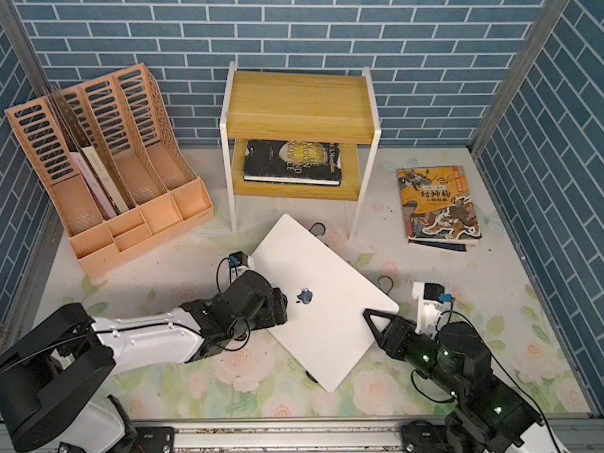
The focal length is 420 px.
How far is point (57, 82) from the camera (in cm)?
109.6
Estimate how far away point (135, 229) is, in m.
0.98
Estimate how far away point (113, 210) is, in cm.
95.4
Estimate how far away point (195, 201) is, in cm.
105.4
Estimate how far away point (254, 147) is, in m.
0.98
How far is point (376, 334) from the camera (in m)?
0.75
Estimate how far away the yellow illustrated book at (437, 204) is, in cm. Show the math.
Endpoints: (402, 207), (472, 200)
Physical span ~ 17.1 cm
Span in pixels = sqrt((472 - 402)**2 + (207 - 200)**2) = 70 px
Distance = focal length * physical span / span in pixels = 420 * 17.1 / 70 = 102.6 cm
